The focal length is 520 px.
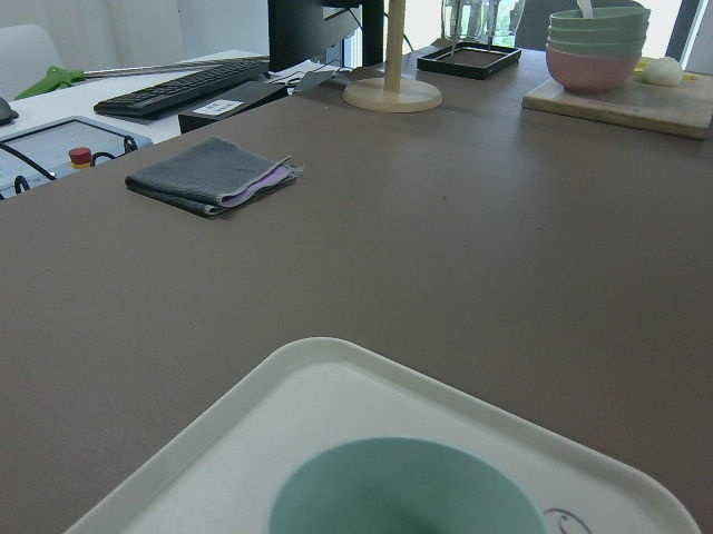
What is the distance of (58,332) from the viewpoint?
0.333m

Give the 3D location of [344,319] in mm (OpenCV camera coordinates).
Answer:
(-8, 33, 346)

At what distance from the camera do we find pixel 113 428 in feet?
0.886

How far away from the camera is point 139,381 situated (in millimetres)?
298

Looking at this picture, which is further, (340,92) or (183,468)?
(340,92)

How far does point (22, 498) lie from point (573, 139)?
643 mm

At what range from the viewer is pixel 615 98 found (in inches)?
29.10

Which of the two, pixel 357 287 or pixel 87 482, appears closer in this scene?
pixel 87 482

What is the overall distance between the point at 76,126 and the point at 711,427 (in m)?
0.959

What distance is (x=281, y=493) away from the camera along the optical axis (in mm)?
206

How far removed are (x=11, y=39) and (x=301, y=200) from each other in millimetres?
1534

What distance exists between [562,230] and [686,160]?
25.4 centimetres

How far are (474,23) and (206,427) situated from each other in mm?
1064

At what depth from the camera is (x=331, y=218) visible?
1.527 feet

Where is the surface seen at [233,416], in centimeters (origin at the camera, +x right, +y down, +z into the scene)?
(-6.5, 7.7, 27.3)

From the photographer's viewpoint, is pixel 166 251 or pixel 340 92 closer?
pixel 166 251

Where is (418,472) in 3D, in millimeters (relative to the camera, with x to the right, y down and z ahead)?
(25, 82, 210)

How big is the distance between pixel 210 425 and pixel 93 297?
16.0 centimetres

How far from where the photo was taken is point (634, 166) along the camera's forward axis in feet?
1.878

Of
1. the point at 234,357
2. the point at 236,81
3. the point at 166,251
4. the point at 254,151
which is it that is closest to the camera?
the point at 234,357

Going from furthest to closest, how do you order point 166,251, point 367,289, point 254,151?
1. point 254,151
2. point 166,251
3. point 367,289

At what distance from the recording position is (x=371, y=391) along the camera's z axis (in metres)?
0.293

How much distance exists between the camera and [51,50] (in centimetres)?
161.9
